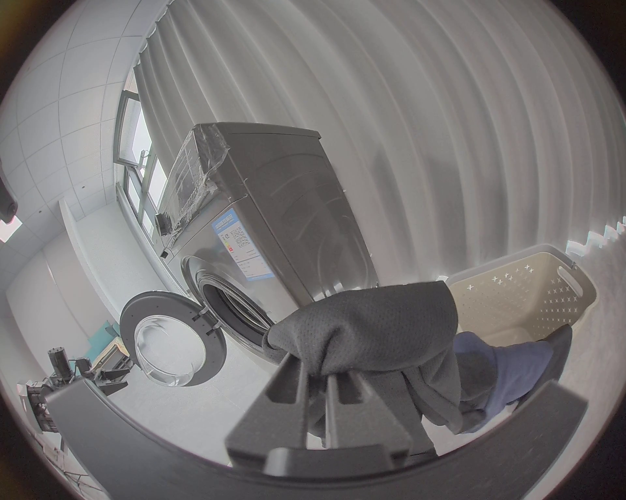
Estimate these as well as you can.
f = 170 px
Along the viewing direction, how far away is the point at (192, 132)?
15.9 centimeters
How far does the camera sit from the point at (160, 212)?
31.4 centimeters
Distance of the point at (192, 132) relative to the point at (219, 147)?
4.3 centimeters
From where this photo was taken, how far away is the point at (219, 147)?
18.0 centimeters
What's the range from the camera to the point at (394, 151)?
51.4 centimeters
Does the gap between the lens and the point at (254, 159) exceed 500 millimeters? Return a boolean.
false
